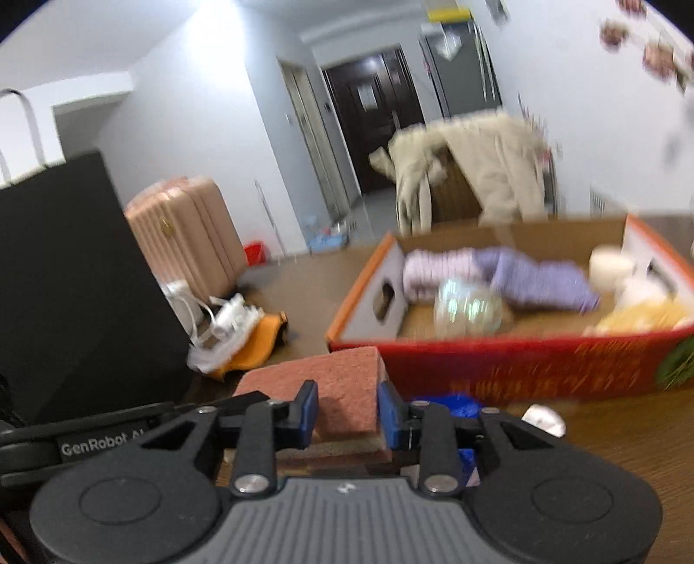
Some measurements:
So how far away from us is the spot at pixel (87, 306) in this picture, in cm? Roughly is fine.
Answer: Approx. 25 cm
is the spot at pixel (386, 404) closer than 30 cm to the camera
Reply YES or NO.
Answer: YES
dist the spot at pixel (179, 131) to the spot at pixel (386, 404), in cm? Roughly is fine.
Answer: Approx. 334 cm
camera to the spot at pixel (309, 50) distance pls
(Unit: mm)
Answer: Approx. 3424 mm
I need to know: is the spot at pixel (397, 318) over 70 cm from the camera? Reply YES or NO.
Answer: NO
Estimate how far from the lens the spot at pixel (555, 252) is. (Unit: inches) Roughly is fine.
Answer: Approx. 13 in
